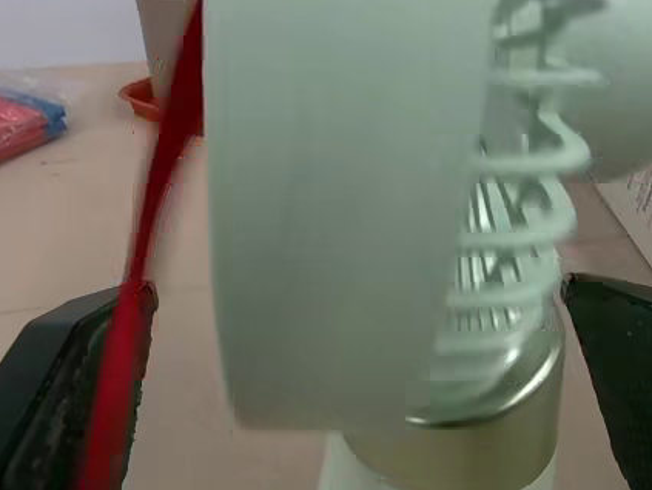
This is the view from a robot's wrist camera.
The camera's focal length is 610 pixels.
Input: What depth does the camera see the spot at (28,459) at?
[A] 61 millimeters
[B] 33 millimeters
Output: A
Input: How much distance lies between the spot at (53,478) and the spot at (43,167), point to point?
[A] 694 millimeters
[B] 409 millimeters
Output: B
Input: What is the Euclidean distance between the spot at (56,327) and the spot at (28,459)?
[A] 34 millimeters
[B] 18 millimeters
Output: B
Input: What is the distance between the camera and the spot at (43,167)?
[A] 429 millimeters
[B] 101 millimeters
[C] 882 millimeters
[D] 208 millimeters
Output: A
Input: please estimate depth for the spot at (403,362)
[A] 140 millimeters
[B] 69 millimeters
[C] 34 millimeters
Output: B
Input: Find the depth of the spot at (298,239).
[A] 63 millimeters
[B] 117 millimeters
Output: A
Input: Camera distance of the spot at (59,446)?
[A] 66 millimeters
[B] 40 millimeters
Output: A
Input: What is the depth value of the spot at (56,327)?
[A] 45 millimeters
[B] 74 millimeters
[C] 122 millimeters
Output: B
